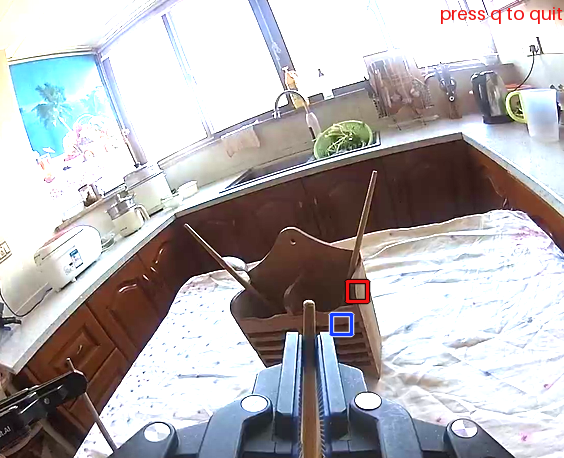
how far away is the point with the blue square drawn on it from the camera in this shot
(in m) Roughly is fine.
0.31

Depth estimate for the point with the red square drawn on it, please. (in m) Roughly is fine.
0.29

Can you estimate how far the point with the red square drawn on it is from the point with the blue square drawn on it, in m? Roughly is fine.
0.04

